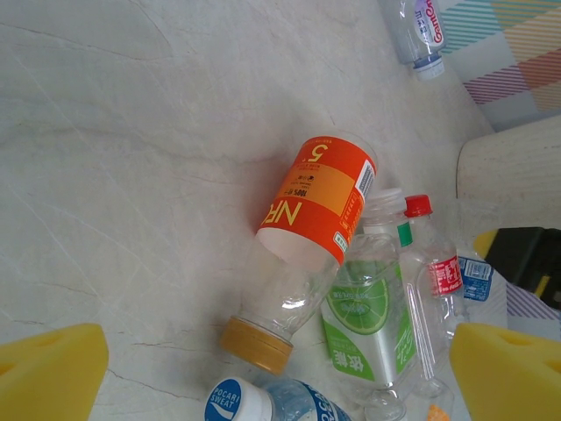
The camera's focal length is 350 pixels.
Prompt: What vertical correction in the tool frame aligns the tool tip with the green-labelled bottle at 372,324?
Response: 10.1 cm down

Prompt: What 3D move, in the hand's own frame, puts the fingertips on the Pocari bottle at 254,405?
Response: 1.1 cm to the left, then 8.7 cm down, then 4.1 cm forward

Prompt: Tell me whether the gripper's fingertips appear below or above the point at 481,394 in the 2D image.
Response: Above

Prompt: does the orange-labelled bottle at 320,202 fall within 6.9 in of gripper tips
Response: Yes

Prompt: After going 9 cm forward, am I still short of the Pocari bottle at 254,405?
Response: No

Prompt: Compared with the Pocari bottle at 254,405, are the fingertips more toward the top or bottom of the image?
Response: Top

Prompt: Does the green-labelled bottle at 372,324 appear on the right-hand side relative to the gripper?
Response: Yes

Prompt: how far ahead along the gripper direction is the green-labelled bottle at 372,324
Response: Around 11.0 cm

